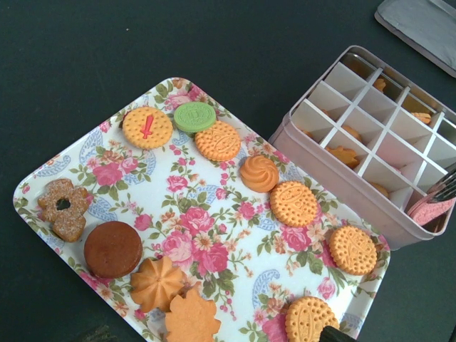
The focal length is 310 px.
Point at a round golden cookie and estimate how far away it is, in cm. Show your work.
Position in the image: (352, 245)
Opposite edges: (353, 226), (353, 273)
Apparent span = 273 - 226 = 47 px
True span ≈ 4.7 cm
Distance from the camera = focal length * true span / apparent span = 310 * 4.7 / 47 = 31.0 cm
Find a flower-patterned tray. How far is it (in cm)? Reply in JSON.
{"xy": [260, 263], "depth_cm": 28.2}
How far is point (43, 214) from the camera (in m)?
0.252
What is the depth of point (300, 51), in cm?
44.0
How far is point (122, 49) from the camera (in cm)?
36.4
